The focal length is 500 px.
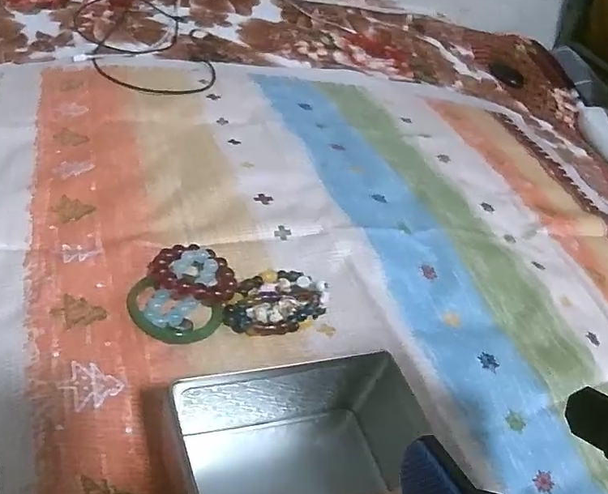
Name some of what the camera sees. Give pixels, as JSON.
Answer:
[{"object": "dark red bead bracelet", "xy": [194, 273]}, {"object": "green bangle", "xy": [177, 315]}]

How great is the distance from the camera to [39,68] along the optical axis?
2.058 feet

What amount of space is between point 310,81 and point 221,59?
152mm

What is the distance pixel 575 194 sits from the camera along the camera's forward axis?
2.681 feet

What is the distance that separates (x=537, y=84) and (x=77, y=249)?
3.848 ft

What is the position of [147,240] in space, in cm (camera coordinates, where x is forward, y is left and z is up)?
(42.0, 13.5, 0.7)

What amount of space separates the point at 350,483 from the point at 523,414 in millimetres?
184

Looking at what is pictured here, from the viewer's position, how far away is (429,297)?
465 mm

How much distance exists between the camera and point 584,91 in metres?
1.183

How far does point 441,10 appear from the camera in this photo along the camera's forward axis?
1196 millimetres

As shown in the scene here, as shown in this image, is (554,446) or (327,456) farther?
(554,446)

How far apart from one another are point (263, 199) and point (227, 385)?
27.6 centimetres

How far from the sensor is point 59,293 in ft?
1.120

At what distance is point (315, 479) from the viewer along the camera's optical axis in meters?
0.289

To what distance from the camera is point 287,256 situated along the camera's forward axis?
451 mm

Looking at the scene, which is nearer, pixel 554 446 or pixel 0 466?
pixel 0 466

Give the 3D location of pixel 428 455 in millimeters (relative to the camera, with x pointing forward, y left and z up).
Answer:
(101, -29, -45)

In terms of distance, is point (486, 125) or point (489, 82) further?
point (489, 82)
